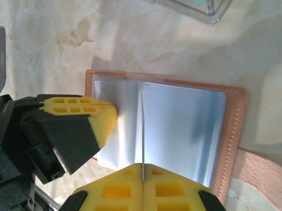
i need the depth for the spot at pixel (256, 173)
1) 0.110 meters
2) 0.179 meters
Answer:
1
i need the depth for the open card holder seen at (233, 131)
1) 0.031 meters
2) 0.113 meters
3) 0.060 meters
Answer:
2
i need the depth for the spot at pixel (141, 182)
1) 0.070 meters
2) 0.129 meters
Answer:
1
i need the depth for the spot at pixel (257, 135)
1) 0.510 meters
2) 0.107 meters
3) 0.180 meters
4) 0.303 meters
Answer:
2
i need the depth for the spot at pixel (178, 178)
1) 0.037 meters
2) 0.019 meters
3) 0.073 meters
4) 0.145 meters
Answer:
3
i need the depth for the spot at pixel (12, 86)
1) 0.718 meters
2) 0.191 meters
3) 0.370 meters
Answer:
3
